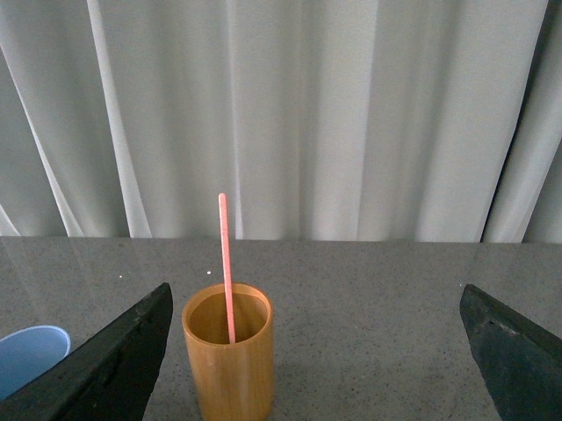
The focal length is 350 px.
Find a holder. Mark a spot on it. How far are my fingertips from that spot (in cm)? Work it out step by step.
Where the fingertips would meet: at (308, 293), depth ≈ 10.0 cm
Holder: at (226, 369), depth ≈ 29.0 cm
Forward = object depth - fingertip depth = 29.0 - 10.0 = 19.0 cm
Right of the fingertips ≈ -5.3 cm
Down from the fingertips ≈ 10.7 cm
Total distance = sqrt(forward^2 + right^2 + down^2) = sqrt(19.0^2 + (-5.3)^2 + 10.7^2) = 22.4 cm
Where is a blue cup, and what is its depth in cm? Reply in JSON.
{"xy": [26, 352], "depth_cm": 32.4}
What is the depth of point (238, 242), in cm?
63.9
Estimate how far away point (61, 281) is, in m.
0.550
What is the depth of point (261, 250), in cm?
62.0
